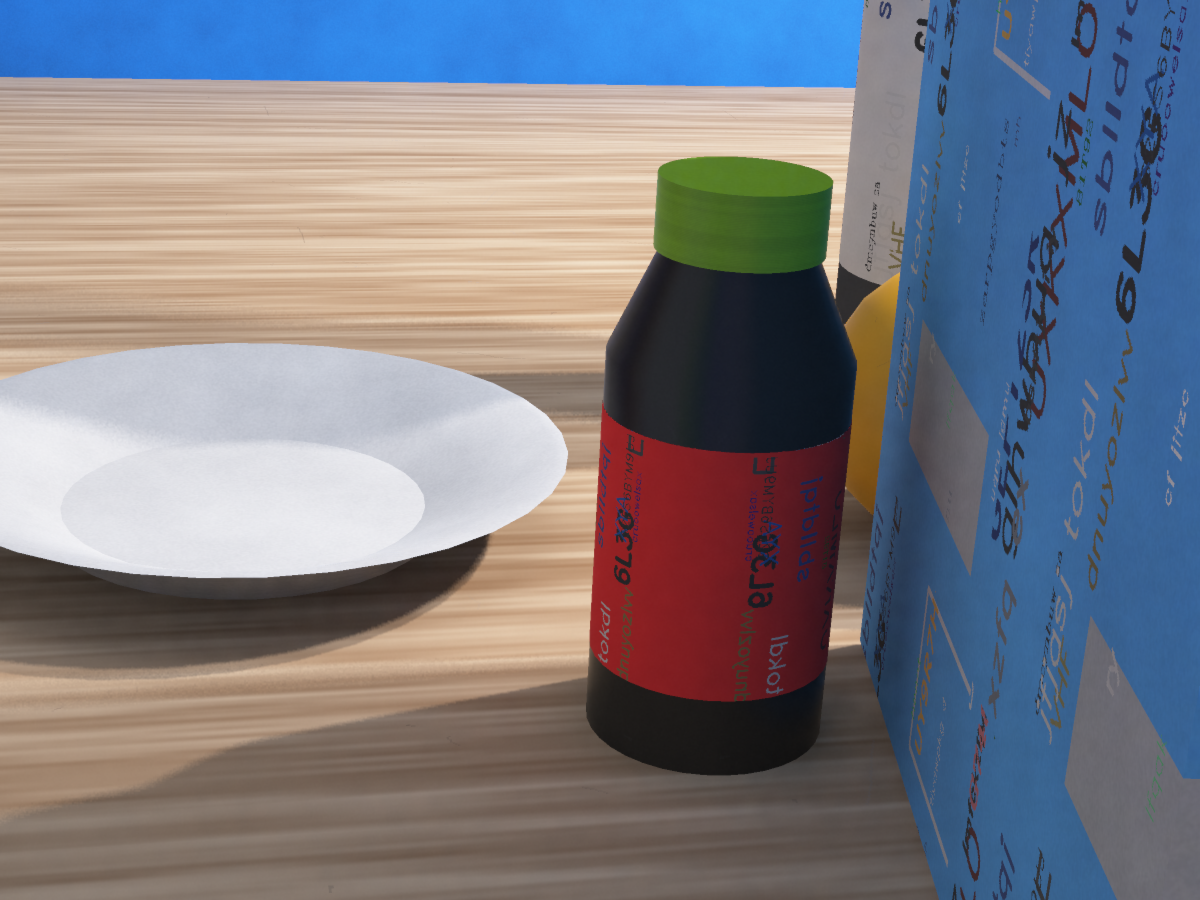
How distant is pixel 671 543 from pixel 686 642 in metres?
0.018

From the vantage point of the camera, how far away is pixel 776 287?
1.077 feet

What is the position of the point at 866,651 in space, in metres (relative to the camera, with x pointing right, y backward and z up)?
(0.054, -0.396, -0.041)

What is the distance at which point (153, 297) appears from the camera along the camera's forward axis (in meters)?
0.606

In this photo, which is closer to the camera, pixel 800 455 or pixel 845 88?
pixel 800 455

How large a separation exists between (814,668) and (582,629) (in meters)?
0.065

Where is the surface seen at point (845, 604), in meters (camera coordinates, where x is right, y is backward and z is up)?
(0.053, -0.422, -0.033)

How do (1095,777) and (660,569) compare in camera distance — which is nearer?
(1095,777)

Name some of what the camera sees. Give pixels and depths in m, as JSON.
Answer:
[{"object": "plate", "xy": [261, 465], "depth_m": 0.469}]

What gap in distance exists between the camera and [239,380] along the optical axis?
0.498 metres

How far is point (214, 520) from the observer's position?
17.21 inches

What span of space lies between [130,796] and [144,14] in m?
0.661

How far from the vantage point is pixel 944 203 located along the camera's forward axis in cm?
33.7

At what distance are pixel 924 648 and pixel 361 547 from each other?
141mm

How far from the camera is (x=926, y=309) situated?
0.349m

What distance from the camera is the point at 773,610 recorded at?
0.342 meters

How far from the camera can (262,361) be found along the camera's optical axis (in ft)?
1.654

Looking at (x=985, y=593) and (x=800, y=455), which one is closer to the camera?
(x=985, y=593)
